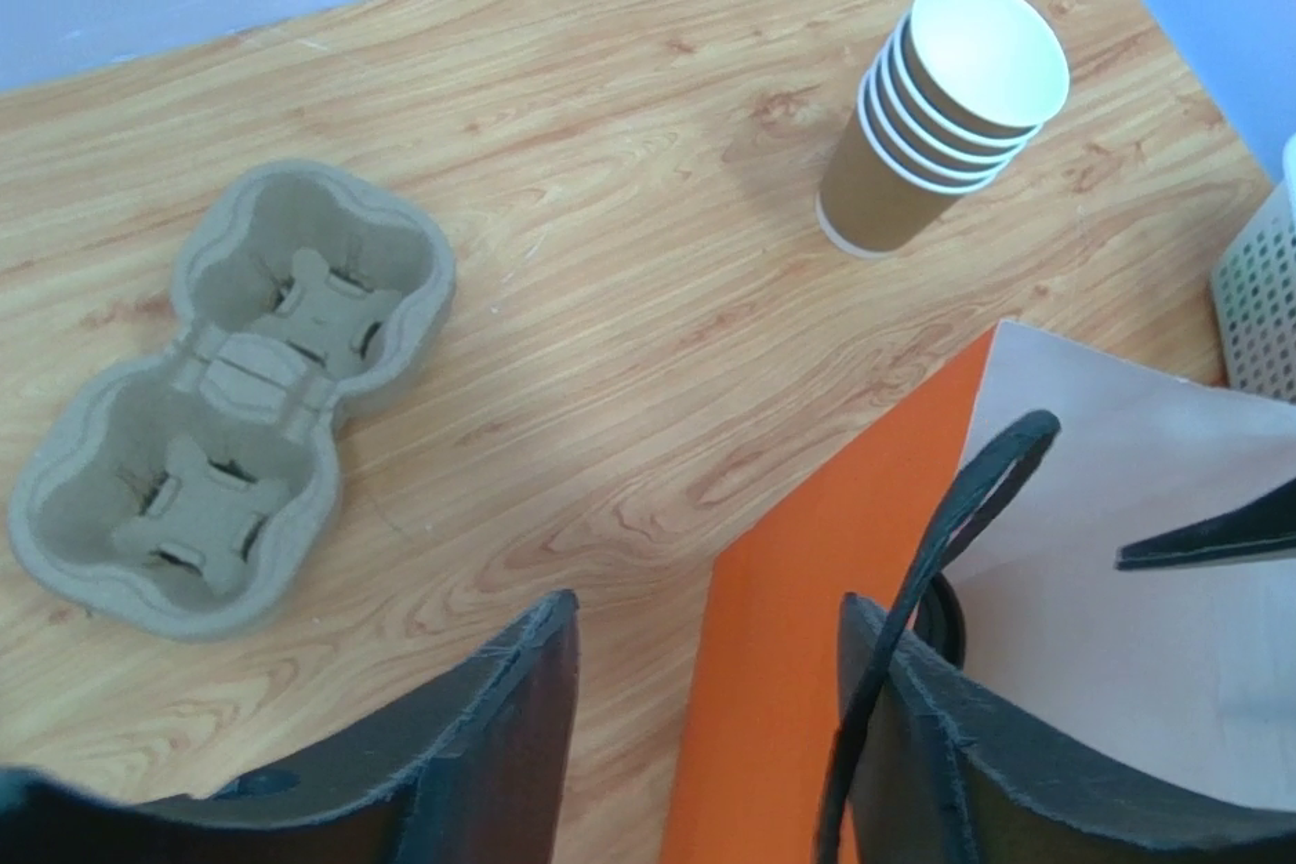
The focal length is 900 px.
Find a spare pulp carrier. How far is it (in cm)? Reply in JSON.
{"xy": [220, 446], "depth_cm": 38.5}
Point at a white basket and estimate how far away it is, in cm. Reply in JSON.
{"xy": [1277, 269], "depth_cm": 54.9}
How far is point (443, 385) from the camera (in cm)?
45.8
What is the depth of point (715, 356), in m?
0.506
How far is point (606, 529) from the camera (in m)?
0.460
